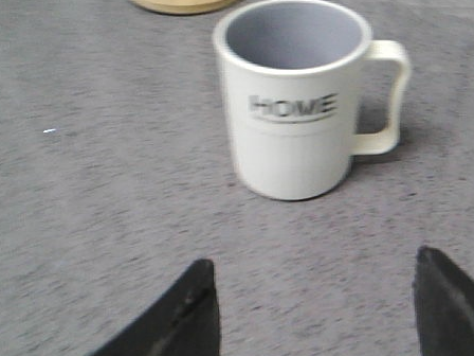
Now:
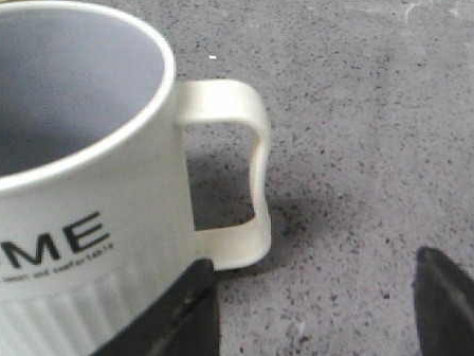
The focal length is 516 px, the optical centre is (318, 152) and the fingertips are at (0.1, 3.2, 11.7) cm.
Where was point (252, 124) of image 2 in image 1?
[402, 64]
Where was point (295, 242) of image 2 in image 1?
[406, 149]
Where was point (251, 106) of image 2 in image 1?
[404, 54]
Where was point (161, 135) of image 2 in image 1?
[356, 67]
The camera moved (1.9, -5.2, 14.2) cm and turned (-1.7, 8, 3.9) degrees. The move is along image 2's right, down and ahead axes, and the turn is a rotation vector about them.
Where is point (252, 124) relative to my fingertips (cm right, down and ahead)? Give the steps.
In image 1: (402, 64)
Lens distortion: small
Without the rotation = (402, 64) rotated by (1.7, -8, -3.9) degrees = (323, 46)
Disparity in y = 46 - 124 = -78 px
Pixels from centre = 46 - 152 = -106 px
Depth = (focal length * move down - pixels from centre * move ahead) / disparity = (516 * (-5.2) - (-106) * 14.2) / (-78) = (-2683.2 - (-1505.2)) / (-78) = -1178 / (-78) = 15.1 cm
Right of the camera = (x - centre x) * depth / focal length = (252 - 318) * 15.1 / 516 = -1.9 cm
Down from the camera = (y - centre y) * depth / focal length = (124 - 152) * 15.1 / 516 = -0.8 cm
Offset = (right, down, depth) - fingertips = (-1.9, -0.8, 15.1) - (0.1, 3.2, 11.7) = (-2.0, -4.0, 3.4) cm
Between the fingers? no
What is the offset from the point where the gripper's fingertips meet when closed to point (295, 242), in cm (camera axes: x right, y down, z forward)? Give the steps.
In image 1: (406, 149)
Lens distortion: small
Without the rotation = (406, 149) rotated by (1.7, -8, -3.9) degrees = (332, 130)
Disparity in y = 130 - 242 = -112 px
Pixels from centre = 130 - 152 = -22 px
Depth = (focal length * move down - pixels from centre * move ahead) / disparity = (516 * (-5.2) - (-22) * 14.2) / (-112) = (-2683.2 - (-312.4)) / (-112) = -2370.8 / (-112) = 21.2 cm
Right of the camera = (x - centre x) * depth / focal length = (295 - 318) * 21.2 / 516 = -0.9 cm
Down from the camera = (y - centre y) * depth / focal length = (242 - 152) * 21.2 / 516 = 3.7 cm
Offset = (right, down, depth) - fingertips = (-0.9, 3.7, 21.2) - (0.1, 3.2, 11.7) = (-1.0, 0.5, 9.5) cm
Between the fingers? no
